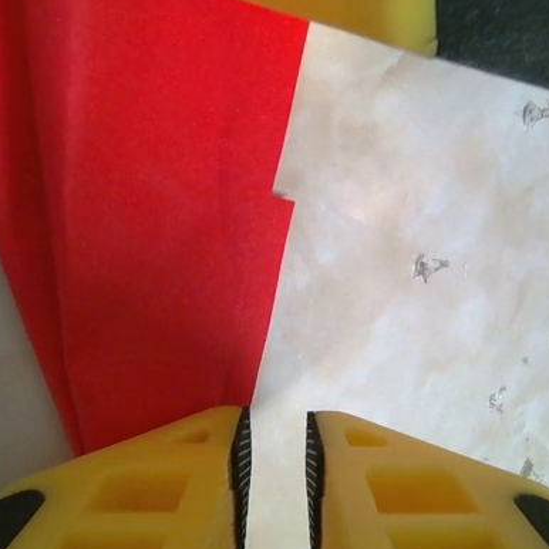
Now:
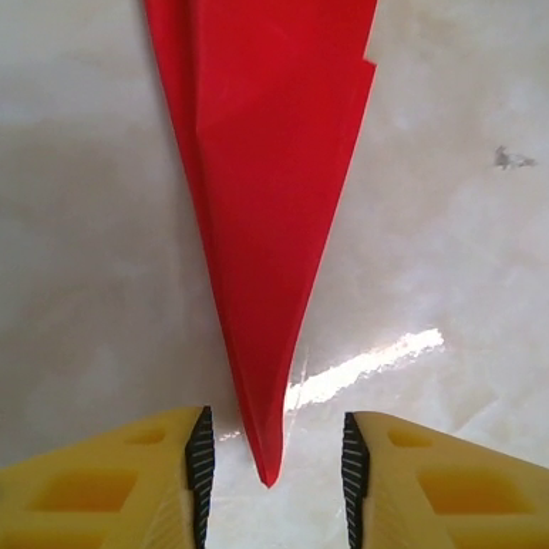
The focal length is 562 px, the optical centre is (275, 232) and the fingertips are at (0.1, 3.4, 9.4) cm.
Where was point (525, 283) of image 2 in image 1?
[438, 387]
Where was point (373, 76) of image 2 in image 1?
[291, 213]
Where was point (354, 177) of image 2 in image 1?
[278, 328]
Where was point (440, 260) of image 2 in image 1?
[363, 393]
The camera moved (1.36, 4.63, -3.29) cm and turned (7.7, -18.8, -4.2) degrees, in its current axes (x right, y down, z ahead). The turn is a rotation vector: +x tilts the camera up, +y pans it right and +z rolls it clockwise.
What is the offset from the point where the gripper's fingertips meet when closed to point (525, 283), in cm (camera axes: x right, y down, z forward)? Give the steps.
Match in image 1: (438, 387)
Lens distortion: small
Without the rotation = (438, 387) rotated by (-7.7, 18.8, 4.2) degrees = (666, 531)
Disparity in y = 531 − 283 = 248 px
Pixels from centre = 531 − 232 = 299 px
Depth = (focal length × move down − pixels from centre × move ahead) / disparity = (562 × 4.63 − 299 × (-3.29)) / 248 = (2602.06 − (-983.71)) / 248 = 3585.77 / 248 = 14.5 cm
Right of the camera = (x − centre x) × depth / focal length = (525 − 275) × 14.5 / 562 = 6.5 cm
Down from the camera = (y − centre y) × depth / focal length = (283 − 232) × 14.5 / 562 = 1.3 cm
Offset = (right, down, depth) − fingertips = (6.5, 1.3, 14.5) − (0.1, 3.4, 9.4) = (6.4, -2.1, 5.1) cm
Between the fingers? no
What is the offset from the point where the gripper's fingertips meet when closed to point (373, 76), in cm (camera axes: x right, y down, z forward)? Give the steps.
Match in image 1: (291, 213)
Lens distortion: small
Without the rotation = (291, 213) rotated by (-7.7, 18.8, 4.2) degrees = (484, 299)
Disparity in y = 299 − 76 = 223 px
Pixels from centre = 299 − 232 = 67 px
Depth = (focal length × move down − pixels from centre × move ahead) / disparity = (562 × 4.63 − 67 × (-3.29)) / 223 = (2602.06 − (-220.43)) / 223 = 2822.49 / 223 = 12.7 cm
Right of the camera = (x − centre x) × depth / focal length = (373 − 275) × 12.7 / 562 = 2.2 cm
Down from the camera = (y − centre y) × depth / focal length = (76 − 232) × 12.7 / 562 = -3.5 cm
Offset = (right, down, depth) − fingertips = (2.2, -3.5, 12.7) − (0.1, 3.4, 9.4) = (2.1, -6.9, 3.3) cm
Between the fingers? no
